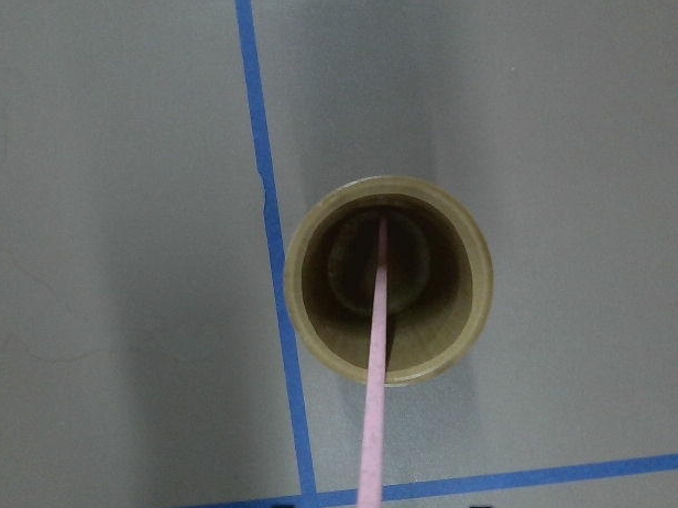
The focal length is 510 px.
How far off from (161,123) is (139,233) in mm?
73

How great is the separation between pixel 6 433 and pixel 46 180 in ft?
0.568

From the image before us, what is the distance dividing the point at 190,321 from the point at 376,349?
173mm

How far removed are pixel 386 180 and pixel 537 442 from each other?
22.1cm

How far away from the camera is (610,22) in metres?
0.312

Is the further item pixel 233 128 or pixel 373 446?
pixel 233 128

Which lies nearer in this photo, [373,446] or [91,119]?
[373,446]

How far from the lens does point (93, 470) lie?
34.0 centimetres

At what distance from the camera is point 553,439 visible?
32.3 centimetres

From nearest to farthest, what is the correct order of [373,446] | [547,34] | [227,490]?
1. [373,446]
2. [547,34]
3. [227,490]

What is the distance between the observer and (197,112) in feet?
1.077

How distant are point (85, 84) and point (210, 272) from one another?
0.486 ft

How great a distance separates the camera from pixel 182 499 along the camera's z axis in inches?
13.28

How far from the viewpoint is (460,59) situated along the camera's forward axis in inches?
12.52

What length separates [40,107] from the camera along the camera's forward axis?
1.095 ft

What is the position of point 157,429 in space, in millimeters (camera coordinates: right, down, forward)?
(-120, 116, 337)

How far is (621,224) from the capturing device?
31.6 centimetres

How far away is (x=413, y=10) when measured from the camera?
1.046 feet

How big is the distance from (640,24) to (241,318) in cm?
31.0

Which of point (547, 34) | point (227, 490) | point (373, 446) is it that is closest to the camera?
point (373, 446)

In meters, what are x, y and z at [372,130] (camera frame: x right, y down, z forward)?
(0.021, -0.079, 0.322)

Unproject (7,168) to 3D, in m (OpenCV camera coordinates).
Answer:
(-0.220, -0.057, 0.336)
